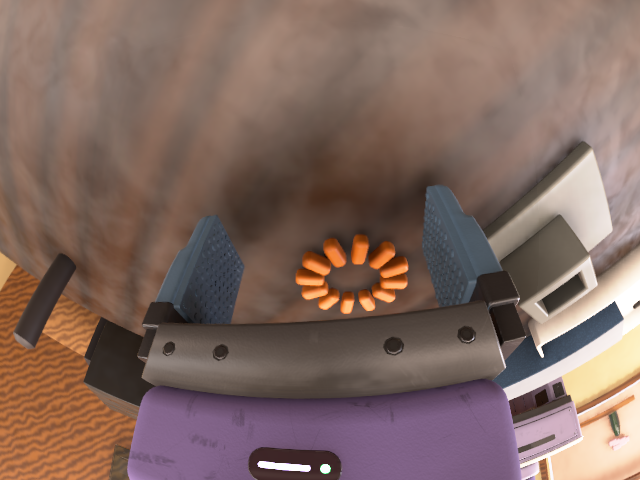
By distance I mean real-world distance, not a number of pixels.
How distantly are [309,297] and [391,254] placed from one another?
63mm

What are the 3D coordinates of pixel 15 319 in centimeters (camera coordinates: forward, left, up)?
(70.0, 142.6, -37.2)

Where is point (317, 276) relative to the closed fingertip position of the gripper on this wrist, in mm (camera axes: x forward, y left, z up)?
(38, 3, -27)

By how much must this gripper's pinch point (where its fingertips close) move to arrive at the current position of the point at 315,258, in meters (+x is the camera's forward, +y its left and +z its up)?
(0.029, 0.005, -0.015)

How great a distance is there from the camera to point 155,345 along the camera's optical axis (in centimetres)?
6.9

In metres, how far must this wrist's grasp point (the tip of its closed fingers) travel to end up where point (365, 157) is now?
0.039

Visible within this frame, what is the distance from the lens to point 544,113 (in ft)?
0.312

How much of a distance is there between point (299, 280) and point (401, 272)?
0.062 m

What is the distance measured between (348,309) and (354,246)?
0.061 metres

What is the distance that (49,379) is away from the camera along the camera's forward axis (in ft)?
2.283

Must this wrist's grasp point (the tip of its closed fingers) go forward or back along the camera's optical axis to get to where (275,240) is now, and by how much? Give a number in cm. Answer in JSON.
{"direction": "forward", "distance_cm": 2.8}

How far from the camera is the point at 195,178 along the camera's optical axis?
13.0 centimetres

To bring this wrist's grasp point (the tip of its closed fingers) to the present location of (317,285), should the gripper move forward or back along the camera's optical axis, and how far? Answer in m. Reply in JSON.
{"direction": "forward", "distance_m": 0.041}

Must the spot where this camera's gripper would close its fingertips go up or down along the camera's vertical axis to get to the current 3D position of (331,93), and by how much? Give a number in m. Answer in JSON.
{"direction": "up", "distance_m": 0.054}

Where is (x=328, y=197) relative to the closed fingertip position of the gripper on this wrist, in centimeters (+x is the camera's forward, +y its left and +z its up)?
(0.7, -0.2, 1.7)

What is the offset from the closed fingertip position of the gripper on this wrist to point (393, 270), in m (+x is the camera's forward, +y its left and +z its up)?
(0.030, -0.042, -0.022)

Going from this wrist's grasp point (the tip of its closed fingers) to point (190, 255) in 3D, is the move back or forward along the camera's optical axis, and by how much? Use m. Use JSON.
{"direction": "back", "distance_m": 0.026}

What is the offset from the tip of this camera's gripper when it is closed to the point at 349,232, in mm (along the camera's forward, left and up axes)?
(23, -14, 0)

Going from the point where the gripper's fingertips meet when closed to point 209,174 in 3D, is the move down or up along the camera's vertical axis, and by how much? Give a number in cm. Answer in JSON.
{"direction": "up", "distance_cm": 2.8}

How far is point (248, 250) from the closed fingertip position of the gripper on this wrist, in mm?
58
